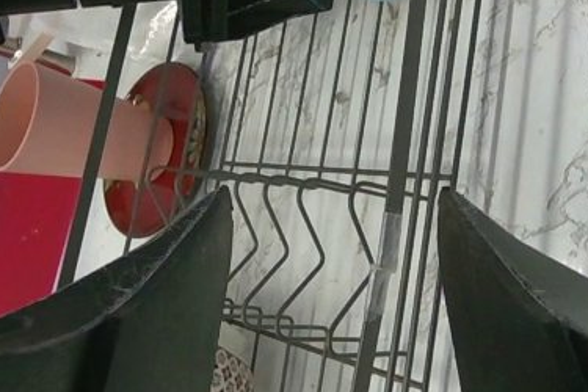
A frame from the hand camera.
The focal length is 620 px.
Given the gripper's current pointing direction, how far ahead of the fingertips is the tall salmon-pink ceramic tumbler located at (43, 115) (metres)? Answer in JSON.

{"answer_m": 0.210}

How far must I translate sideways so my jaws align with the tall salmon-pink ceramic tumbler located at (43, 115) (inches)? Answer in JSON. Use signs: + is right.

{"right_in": -8.4}

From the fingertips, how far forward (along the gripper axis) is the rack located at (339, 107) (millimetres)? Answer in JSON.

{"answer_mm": 206}

